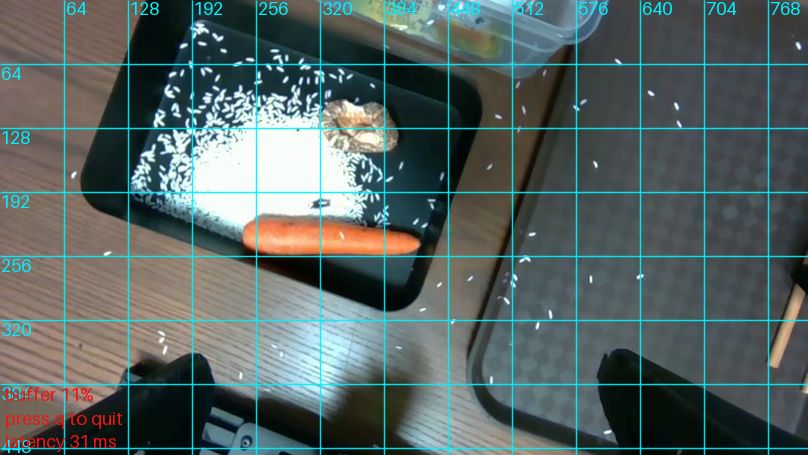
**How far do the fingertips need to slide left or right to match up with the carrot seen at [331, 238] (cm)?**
6.0 to the left

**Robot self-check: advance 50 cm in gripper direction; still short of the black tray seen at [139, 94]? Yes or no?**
no

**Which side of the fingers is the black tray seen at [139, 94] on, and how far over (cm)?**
22.0 to the left

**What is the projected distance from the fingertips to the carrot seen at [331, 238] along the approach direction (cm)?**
21.6

